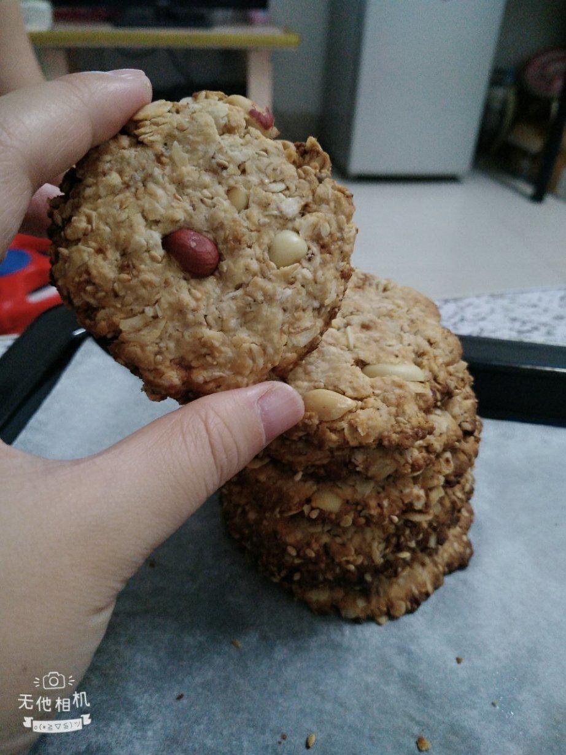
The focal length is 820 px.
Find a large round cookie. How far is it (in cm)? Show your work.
Pixel: (223, 207)
Edge pixels: (64, 192), (341, 298)
Size in the image = √((341 − 64)² + (298 − 192)²) = 297 px
Physical size ≈ 7.0 cm
Distance from the camera = focal length × physical size / size in the image = 820 × 7.0 / 297 = 19.3 cm
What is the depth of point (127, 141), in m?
0.196
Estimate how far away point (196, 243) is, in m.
0.189
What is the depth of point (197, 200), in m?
0.192
